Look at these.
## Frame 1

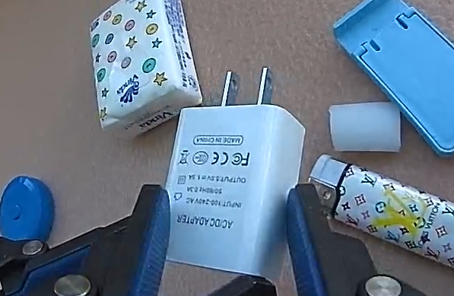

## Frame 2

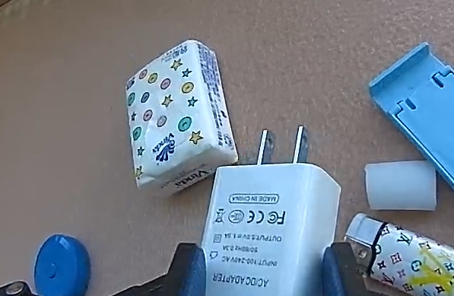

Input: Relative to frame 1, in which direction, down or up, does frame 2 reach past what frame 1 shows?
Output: up
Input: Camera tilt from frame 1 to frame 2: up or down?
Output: up
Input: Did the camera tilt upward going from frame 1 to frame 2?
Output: yes
